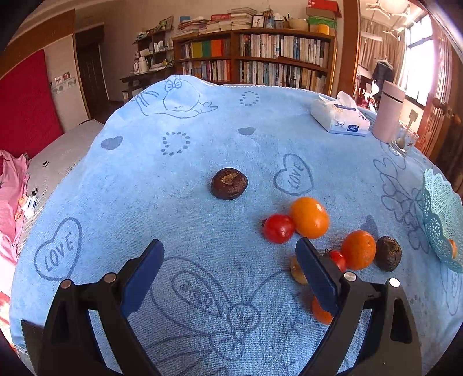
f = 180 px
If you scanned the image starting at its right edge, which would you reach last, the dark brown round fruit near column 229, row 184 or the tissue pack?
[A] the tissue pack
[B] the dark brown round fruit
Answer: [B] the dark brown round fruit
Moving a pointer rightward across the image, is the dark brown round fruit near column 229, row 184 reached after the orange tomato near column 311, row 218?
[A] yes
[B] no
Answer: [B] no
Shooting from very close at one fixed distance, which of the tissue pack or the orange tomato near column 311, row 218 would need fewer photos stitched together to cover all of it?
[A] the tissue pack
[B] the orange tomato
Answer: [B] the orange tomato
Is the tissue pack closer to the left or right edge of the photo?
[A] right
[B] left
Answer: [A] right
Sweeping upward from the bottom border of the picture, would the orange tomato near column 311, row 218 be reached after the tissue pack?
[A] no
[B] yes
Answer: [A] no
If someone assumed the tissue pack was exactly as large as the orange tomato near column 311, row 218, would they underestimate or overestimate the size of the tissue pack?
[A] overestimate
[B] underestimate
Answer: [B] underestimate
